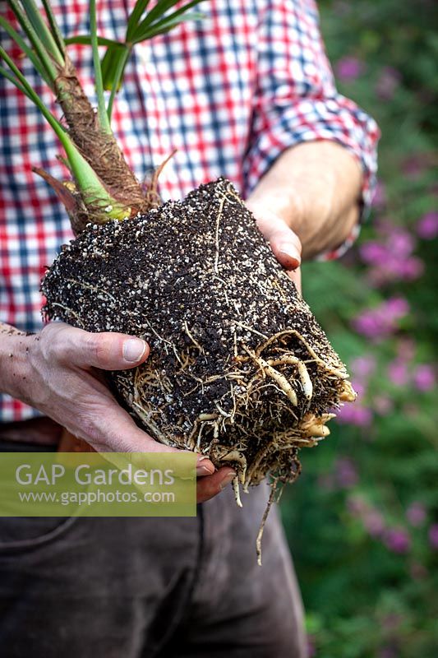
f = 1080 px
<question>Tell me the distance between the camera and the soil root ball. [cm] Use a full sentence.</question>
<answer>The soil root ball is at a depth of 65.7 cm.</answer>
